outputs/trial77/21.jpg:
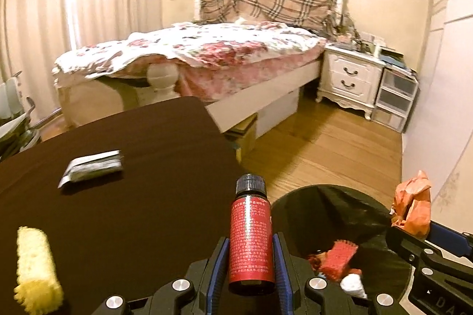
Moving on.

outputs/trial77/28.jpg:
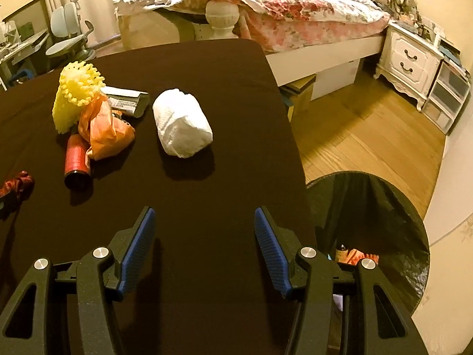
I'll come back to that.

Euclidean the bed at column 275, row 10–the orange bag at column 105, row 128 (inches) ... 26
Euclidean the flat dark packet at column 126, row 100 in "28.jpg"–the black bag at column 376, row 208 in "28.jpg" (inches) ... 15
